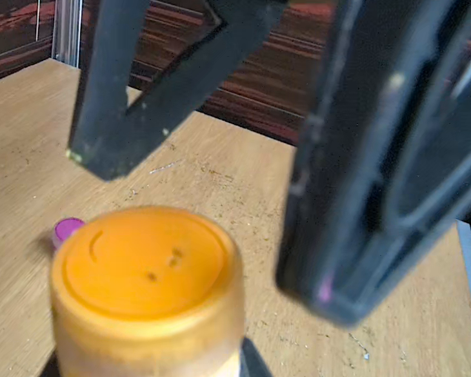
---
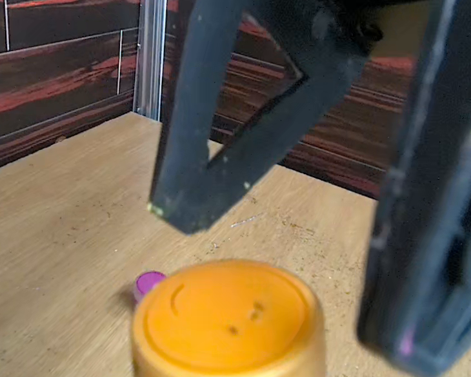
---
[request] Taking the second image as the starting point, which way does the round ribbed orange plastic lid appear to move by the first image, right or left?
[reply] left
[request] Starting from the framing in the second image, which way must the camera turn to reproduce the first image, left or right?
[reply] right
